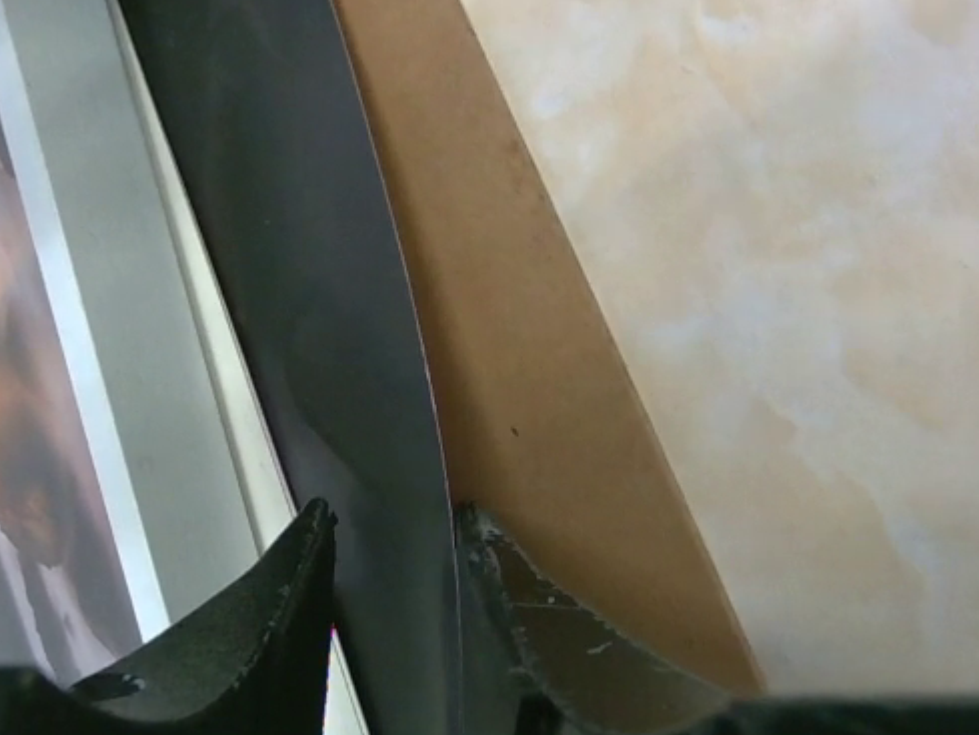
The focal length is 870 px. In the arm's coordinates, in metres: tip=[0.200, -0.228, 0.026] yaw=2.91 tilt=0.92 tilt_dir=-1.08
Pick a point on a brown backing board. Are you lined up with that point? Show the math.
Brown backing board: pixel (555, 457)
Spot straight below the gripper: (428, 512)
Offset right in the picture ≈ 0.022 m
Offset up in the picture ≈ 0.014 m
Picture right, in the arm's axes = (cos(yaw), sin(yaw)) = (cos(2.91), sin(2.91)) = (-0.973, 0.230)
Picture up, in the arm's axes = (-sin(yaw), cos(yaw)) = (-0.230, -0.973)
Move = offset right × picture right + offset up × picture up = 0.022 × (-0.973, 0.230) + 0.014 × (-0.230, -0.973) = (-0.025, -0.009) m
New position = tip + move = (0.200, -0.228) + (-0.025, -0.009) = (0.175, -0.237) m
Length of the move = √((-0.025)² + (-0.009)²) = 0.027 m
Lined up (within 0.02 m)? 0.027 ≥ 0.02, so no
